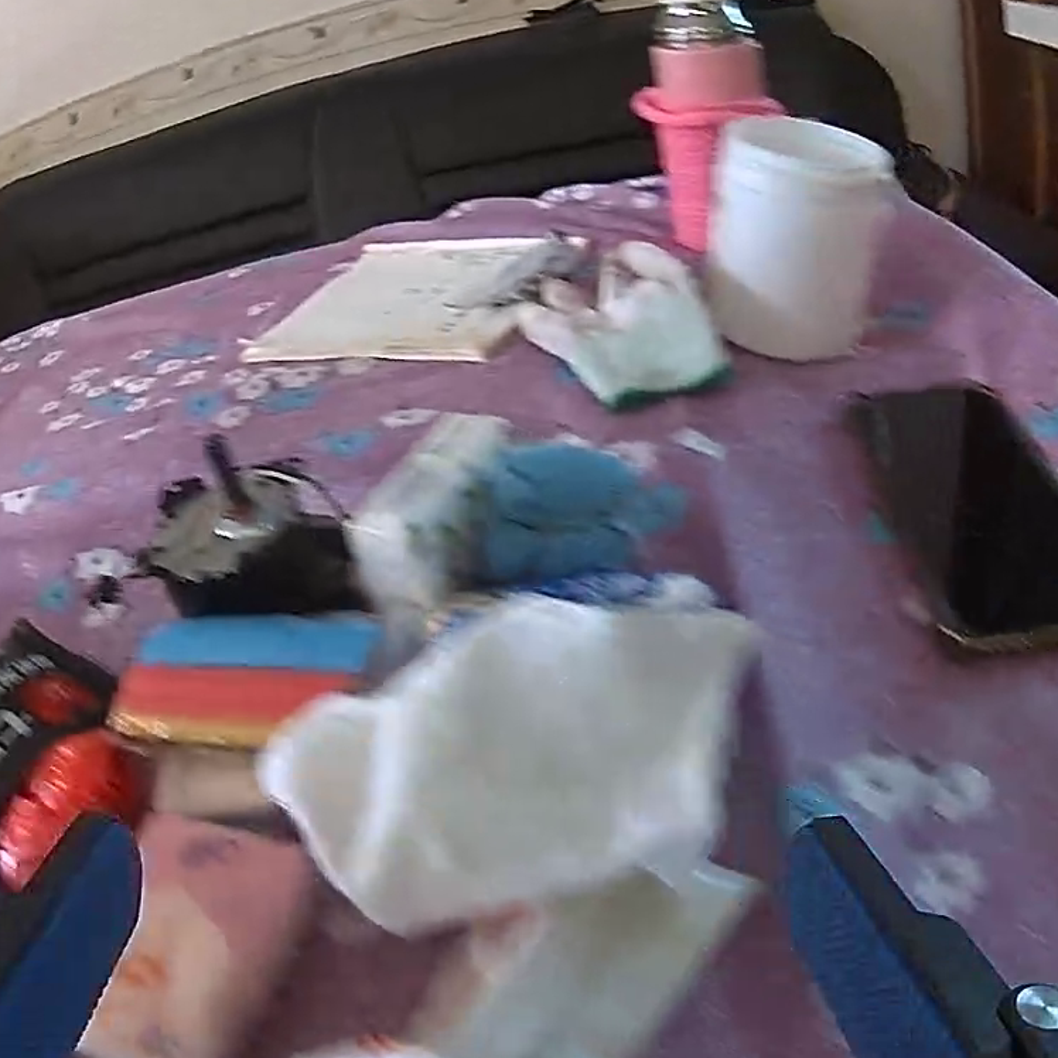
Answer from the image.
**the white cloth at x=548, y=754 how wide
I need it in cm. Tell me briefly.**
Approximately 6.4 cm.

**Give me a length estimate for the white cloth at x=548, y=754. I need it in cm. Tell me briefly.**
Maybe 10.7 cm.

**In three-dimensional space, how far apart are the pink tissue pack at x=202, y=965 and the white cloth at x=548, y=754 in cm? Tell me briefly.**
My estimate is 10.3 cm.

